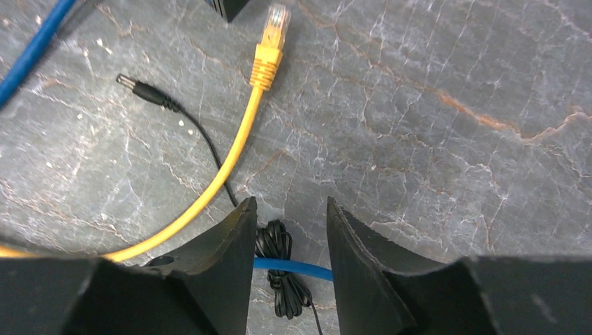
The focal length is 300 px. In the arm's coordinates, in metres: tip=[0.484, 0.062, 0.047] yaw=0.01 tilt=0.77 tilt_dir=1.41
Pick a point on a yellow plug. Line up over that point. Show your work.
Yellow plug: pixel (268, 52)
Going straight down, the gripper lands at: (282, 187)
Error right in the image ≈ -0.008 m
Error up in the image ≈ 0.078 m
Image right, in the arm's axes = (cos(yaw), sin(yaw)) = (cos(0.01), sin(0.01)) = (1.000, 0.010)
Image up, in the arm's axes = (-sin(yaw), cos(yaw)) = (-0.010, 1.000)
Move = error right × image right + error up × image up = -0.008 × (1.000, 0.010) + 0.078 × (-0.010, 1.000) = (-0.009, 0.078) m
Target = tip + move = (0.484, 0.062) + (-0.009, 0.078) = (0.475, 0.140) m
Length of the move = √((-0.009)² + 0.078²) = 0.079 m
Lined up before the move (within 0.02 m)? 0.079 ≥ 0.02, so no
